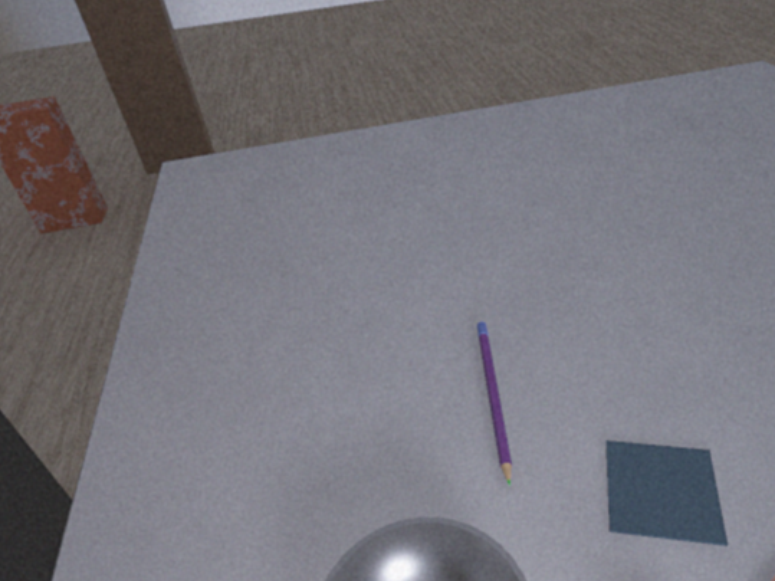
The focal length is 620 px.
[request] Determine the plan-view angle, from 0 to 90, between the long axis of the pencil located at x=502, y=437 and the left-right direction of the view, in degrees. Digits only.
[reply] 90
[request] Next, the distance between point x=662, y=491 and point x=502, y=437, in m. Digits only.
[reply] 0.09
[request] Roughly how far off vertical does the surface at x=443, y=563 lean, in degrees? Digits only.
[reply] 41
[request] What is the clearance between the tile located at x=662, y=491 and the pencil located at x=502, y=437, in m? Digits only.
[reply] 0.05
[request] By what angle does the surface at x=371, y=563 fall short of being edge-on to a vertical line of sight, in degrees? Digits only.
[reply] 26
